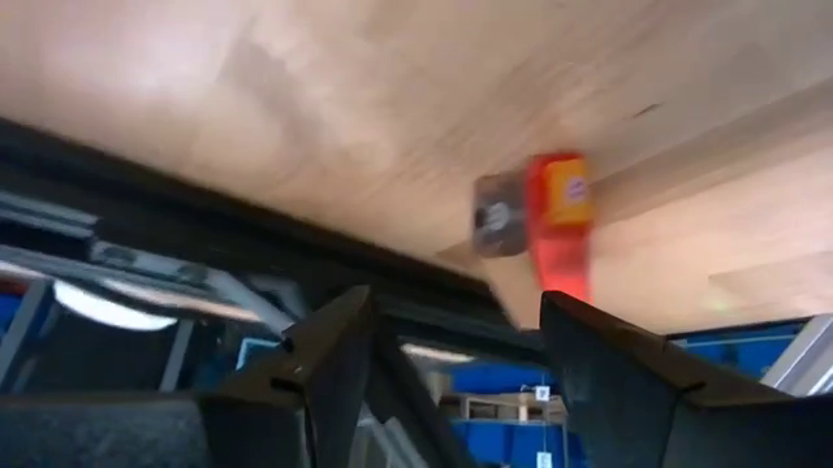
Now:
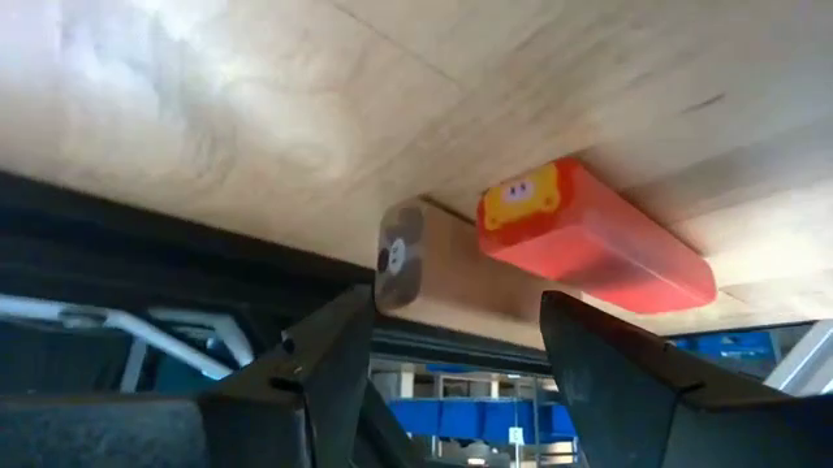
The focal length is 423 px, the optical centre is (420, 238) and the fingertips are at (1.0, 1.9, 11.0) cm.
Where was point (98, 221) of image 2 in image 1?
[202, 203]
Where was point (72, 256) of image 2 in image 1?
[187, 228]
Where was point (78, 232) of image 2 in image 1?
[191, 210]
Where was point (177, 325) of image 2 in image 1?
[256, 287]
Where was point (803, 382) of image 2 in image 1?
[797, 379]
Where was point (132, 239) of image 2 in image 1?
[227, 218]
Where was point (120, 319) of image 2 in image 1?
[217, 278]
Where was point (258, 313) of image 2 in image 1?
[315, 284]
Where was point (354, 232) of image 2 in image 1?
[389, 217]
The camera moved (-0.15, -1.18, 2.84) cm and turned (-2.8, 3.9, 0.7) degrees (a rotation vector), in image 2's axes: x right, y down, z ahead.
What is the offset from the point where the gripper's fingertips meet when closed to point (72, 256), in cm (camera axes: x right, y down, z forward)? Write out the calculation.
Same point in image 1: (187, 228)
Lens distortion: small
Without the rotation = (187, 228) rotated by (2.8, -3.9, -0.7) degrees = (147, 210)
Disparity in x = 147 - 72 = 75 px
Pixels from centre = 147 - 420 = -273 px
Depth = (focal length * move right - pixels from centre * move ahead) / disparity = (423 * (-0.15) - (-273) * 2.84) / 75 = (-63.45 - (-775.32)) / 75 = 711.87 / 75 = 9.5 cm
Right of the camera = (x - centre x) * depth / focal length = (72 - 420) * 9.5 / 423 = -7.8 cm
Down from the camera = (y - centre y) * depth / focal length = (256 - 238) * 9.5 / 423 = 0.4 cm
From the fingertips = (right, down, depth) - fingertips = (-7.8, 0.4, 9.5) - (1.0, 1.9, 11.0) = (-8.8, -1.5, -1.5) cm
Would the fingertips close on that exact spot? no
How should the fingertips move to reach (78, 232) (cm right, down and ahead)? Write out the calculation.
Same point in image 1: (191, 210)
Lens distortion: small
Without the rotation = (191, 210) rotated by (2.8, -3.9, -0.7) degrees = (151, 191)
Disparity in x = 151 - 78 = 73 px
Pixels from centre = 151 - 420 = -269 px
Depth = (focal length * move right - pixels from centre * move ahead) / disparity = (423 * (-0.15) - (-269) * 2.84) / 73 = (-63.45 - (-763.96)) / 73 = 700.51 / 73 = 9.6 cm
Right of the camera = (x - centre x) * depth / focal length = (78 - 420) * 9.6 / 423 = -7.8 cm
Down from the camera = (y - centre y) * depth / focal length = (232 - 238) * 9.6 / 423 = -0.1 cm
From the fingertips = (right, down, depth) - fingertips = (-7.8, -0.1, 9.6) - (1.0, 1.9, 11.0) = (-8.8, -2.0, -1.4) cm
Would the fingertips close on that exact spot? no
